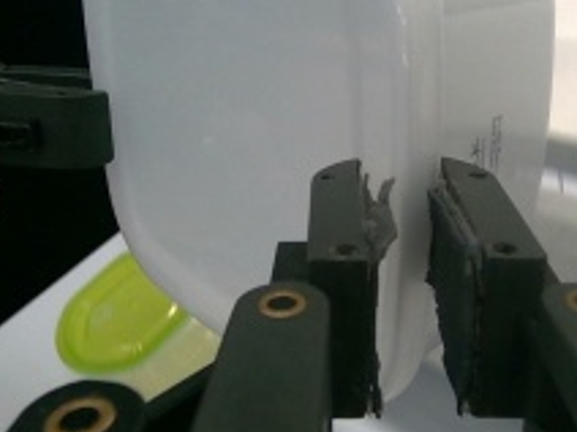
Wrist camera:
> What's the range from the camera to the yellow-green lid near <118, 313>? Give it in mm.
488
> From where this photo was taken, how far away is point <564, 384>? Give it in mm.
61
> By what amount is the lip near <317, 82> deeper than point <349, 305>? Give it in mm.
51
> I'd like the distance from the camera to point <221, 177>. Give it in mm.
176
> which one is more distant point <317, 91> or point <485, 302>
point <317, 91>
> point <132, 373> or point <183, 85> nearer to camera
point <183, 85>
